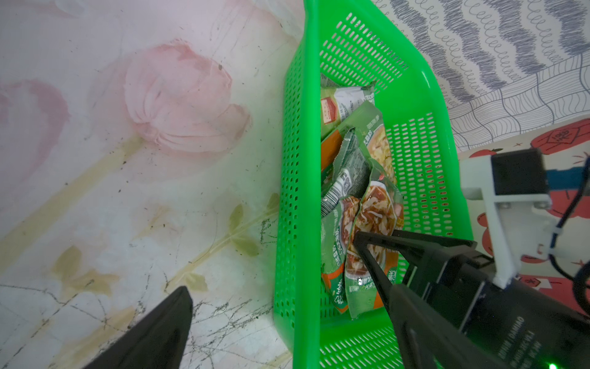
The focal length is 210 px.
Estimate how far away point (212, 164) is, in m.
0.196
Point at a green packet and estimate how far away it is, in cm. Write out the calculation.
Pixel: (336, 222)
Endpoints: (330, 298), (341, 198)
Span in pixels = √((341 - 330)² + (298 - 198)²) = 101 px
Real span ≈ 9.5 cm
Distance from the camera = focal length · real span / span in pixels = 210 · 9.5 / 101 = 19.8 cm
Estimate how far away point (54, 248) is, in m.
0.131
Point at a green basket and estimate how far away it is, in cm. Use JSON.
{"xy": [353, 46], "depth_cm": 26.8}
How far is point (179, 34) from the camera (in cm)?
20.5
